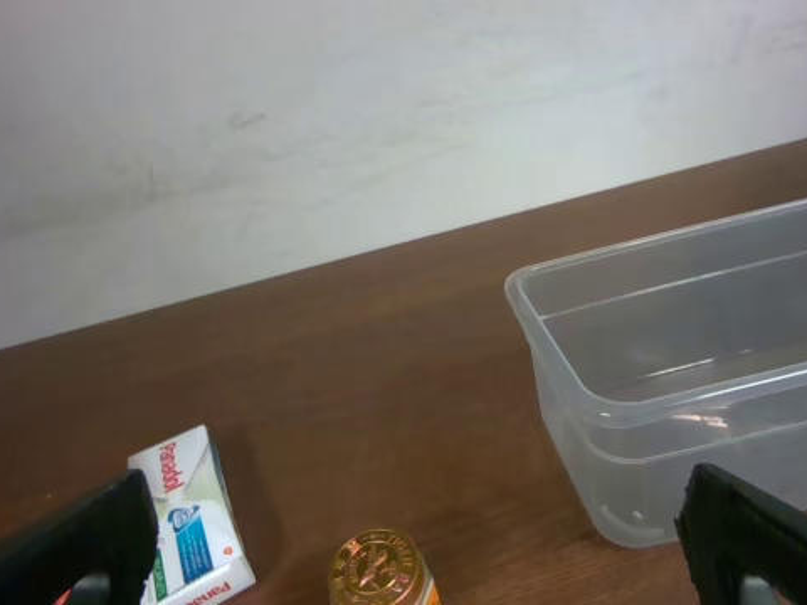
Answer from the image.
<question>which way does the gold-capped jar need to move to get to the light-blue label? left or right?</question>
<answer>left</answer>
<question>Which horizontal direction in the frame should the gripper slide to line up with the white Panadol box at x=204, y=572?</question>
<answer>left</answer>
